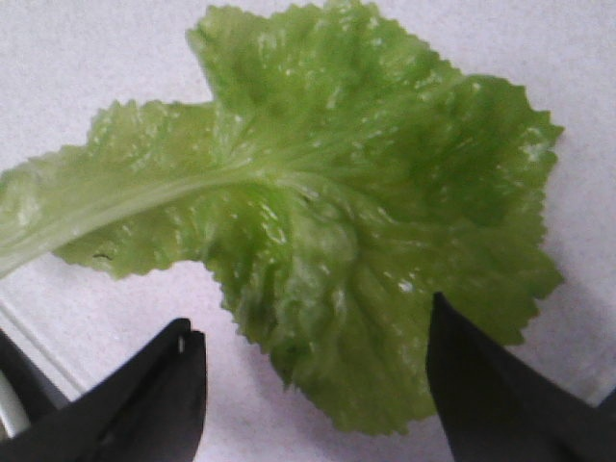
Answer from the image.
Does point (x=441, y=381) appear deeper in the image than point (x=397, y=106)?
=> No
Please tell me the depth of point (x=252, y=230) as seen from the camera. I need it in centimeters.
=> ~14.3 cm
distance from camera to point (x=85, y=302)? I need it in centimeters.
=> ~15.6 cm
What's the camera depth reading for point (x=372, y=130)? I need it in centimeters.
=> ~13.8 cm
